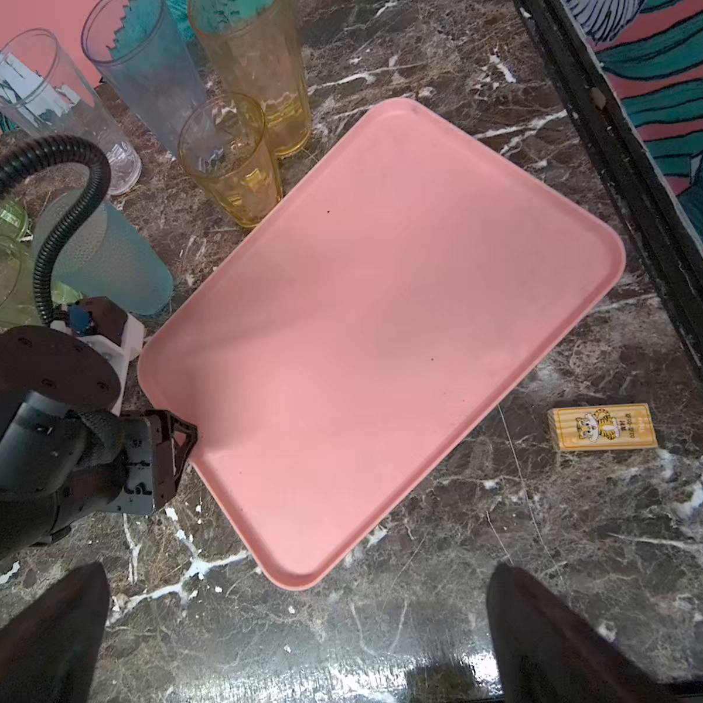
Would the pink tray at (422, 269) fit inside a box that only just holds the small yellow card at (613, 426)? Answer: no
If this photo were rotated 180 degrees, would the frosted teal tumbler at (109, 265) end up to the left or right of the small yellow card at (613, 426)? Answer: right
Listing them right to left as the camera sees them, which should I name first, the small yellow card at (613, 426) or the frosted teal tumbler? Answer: the small yellow card
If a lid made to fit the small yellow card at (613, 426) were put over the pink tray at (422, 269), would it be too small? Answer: yes
